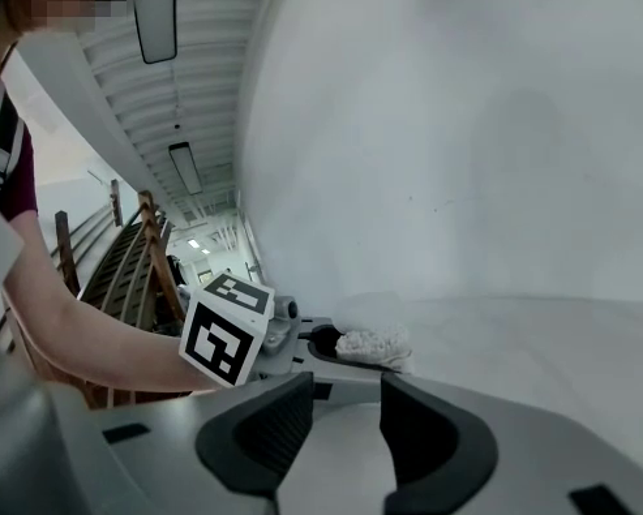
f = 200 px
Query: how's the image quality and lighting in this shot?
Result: it's brightly lit but a bit soft, with strong wide-angle distortion.
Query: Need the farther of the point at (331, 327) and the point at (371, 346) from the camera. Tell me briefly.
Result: The point at (331, 327), I'd say.
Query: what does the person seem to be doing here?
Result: operating or handling a hand-held gripper
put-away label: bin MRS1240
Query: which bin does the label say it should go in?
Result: it should go in bin MRS1240.
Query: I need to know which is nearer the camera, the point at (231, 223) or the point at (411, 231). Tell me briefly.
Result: Should be the point at (411, 231).
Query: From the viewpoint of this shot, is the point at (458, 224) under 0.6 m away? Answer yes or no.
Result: yes
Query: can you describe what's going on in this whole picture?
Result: a wide-angle view from a gripper shows its two black ribbed fingers at the bottom, facing a plain white wall, with a crumpled white item near a dark holder just past them. on the left, a person's bare arm reaches in by a white cube with black marker patterns. behind them there's a staircase with wooden posts and a white ceiling with long lights.
